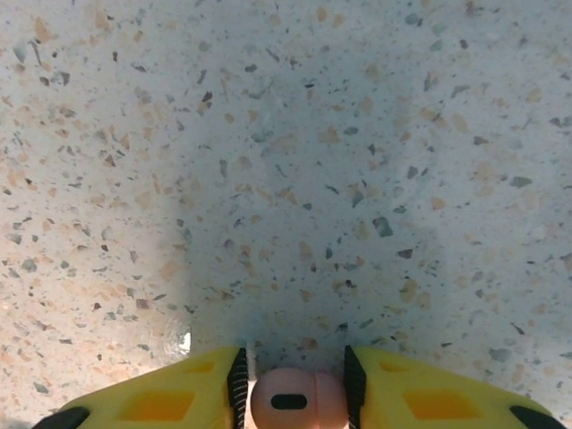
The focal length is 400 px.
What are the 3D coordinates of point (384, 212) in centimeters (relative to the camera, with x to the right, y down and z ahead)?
(2.1, 0.0, 8.2)

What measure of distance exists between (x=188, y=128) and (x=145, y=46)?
0.018 metres

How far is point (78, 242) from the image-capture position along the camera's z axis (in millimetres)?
92

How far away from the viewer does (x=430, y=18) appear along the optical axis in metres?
0.072

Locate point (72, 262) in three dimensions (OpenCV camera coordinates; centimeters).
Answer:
(-5.1, 1.1, 9.3)

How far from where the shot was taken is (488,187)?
0.257ft

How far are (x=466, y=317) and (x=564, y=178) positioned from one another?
1.36 inches

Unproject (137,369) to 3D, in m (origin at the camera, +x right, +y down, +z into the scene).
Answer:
(-0.037, 0.039, 0.099)

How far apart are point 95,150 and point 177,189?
0.064 feet

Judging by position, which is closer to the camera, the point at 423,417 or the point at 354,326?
the point at 423,417

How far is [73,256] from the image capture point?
9.3cm

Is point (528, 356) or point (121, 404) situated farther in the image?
point (528, 356)

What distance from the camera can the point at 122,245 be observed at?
91 mm

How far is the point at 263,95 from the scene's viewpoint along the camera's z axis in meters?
0.079

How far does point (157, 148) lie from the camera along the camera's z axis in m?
0.084

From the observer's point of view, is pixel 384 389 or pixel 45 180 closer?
pixel 384 389

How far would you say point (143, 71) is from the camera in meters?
0.080

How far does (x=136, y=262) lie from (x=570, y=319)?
0.097 metres

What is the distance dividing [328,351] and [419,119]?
0.055 m

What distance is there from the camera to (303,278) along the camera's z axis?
0.088m

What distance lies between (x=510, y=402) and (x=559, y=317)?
0.032 meters
